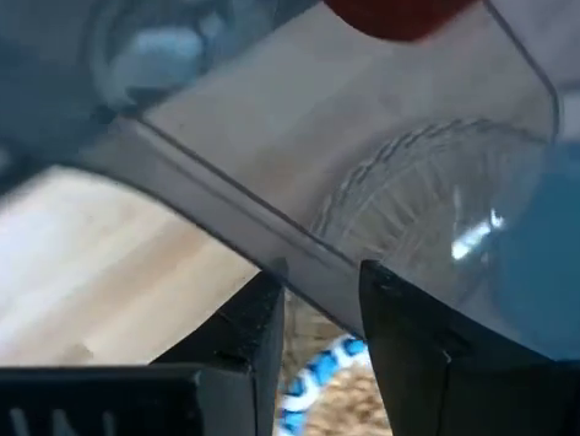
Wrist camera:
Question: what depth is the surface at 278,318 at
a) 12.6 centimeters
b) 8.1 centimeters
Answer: b

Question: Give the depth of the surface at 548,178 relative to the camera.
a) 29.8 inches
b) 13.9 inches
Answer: b

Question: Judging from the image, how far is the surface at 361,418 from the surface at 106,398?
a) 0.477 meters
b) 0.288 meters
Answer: b

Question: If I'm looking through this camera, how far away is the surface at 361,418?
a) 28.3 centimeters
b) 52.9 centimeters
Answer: a

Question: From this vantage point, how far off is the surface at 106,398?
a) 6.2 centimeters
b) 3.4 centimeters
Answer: b

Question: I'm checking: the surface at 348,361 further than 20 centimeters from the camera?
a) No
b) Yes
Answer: b

